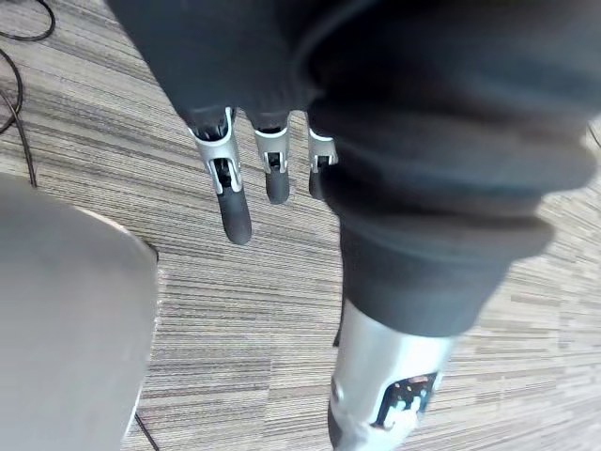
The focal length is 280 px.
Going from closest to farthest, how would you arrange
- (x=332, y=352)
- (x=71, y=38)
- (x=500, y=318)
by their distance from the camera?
1. (x=71, y=38)
2. (x=332, y=352)
3. (x=500, y=318)

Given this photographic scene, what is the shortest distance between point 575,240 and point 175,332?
1656 millimetres

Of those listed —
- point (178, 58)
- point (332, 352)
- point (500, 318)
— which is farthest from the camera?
point (500, 318)

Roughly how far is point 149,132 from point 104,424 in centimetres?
47.4

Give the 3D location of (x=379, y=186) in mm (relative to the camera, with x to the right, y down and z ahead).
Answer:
(17, -12, 67)

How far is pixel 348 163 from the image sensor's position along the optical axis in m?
0.072

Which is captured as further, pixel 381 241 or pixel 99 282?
pixel 99 282

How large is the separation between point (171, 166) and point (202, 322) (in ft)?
0.953

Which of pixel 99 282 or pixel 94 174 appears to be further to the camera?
pixel 94 174

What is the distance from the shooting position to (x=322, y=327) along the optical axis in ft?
2.172

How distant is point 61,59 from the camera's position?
43.7cm

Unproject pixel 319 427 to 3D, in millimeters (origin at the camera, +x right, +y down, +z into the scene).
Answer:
(26, 436, 660)

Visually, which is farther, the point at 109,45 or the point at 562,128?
the point at 109,45

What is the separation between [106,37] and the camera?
0.465 meters

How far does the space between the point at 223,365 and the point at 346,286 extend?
556 millimetres

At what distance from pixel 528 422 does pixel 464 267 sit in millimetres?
1476

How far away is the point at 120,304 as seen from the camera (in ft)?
0.519

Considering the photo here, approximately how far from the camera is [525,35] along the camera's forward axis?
0.145 ft

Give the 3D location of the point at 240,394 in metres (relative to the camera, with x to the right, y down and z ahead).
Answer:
(-0.134, 0.314, 0.573)

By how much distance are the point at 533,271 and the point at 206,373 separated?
1222 mm

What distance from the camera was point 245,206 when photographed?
16.0 centimetres

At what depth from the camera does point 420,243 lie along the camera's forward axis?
63 mm

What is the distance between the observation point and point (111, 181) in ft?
1.535
